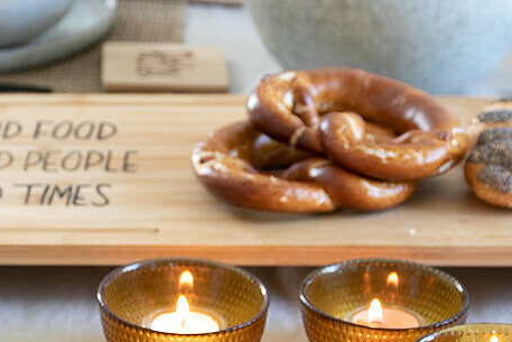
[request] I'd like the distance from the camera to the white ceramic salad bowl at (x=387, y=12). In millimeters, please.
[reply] About 1301 mm
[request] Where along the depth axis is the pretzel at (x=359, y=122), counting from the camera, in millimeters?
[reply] About 1197 mm
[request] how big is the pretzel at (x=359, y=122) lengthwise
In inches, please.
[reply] About 5.7 in
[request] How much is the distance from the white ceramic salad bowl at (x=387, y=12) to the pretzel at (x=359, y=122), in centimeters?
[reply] About 13.9 cm
